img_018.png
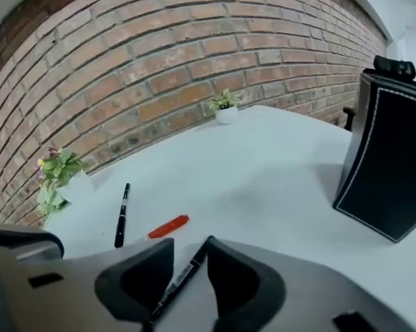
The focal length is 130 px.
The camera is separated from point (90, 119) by 285 mm.
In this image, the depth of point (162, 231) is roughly 131 mm.
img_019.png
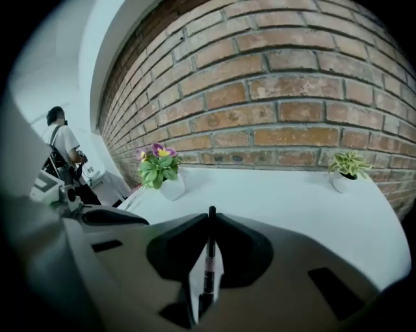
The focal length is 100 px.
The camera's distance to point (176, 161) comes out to 213 mm.
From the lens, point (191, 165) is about 401 mm away.
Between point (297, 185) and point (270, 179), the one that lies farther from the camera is point (270, 179).
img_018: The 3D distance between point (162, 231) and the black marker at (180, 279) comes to 55 mm.
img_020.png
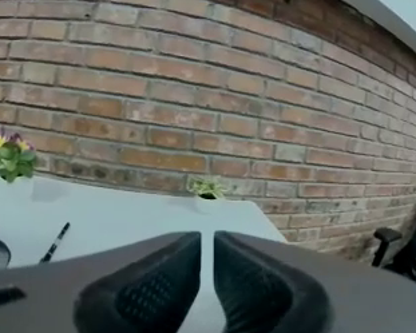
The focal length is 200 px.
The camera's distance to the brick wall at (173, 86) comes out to 473 mm.
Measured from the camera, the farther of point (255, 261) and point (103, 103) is point (103, 103).
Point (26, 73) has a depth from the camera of 383 mm.
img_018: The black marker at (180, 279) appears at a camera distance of 90 mm.
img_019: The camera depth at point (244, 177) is 267 mm.
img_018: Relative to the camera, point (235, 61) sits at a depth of 360 mm.
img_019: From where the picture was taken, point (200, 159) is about 361 mm away.
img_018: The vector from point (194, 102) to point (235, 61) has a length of 190 mm.
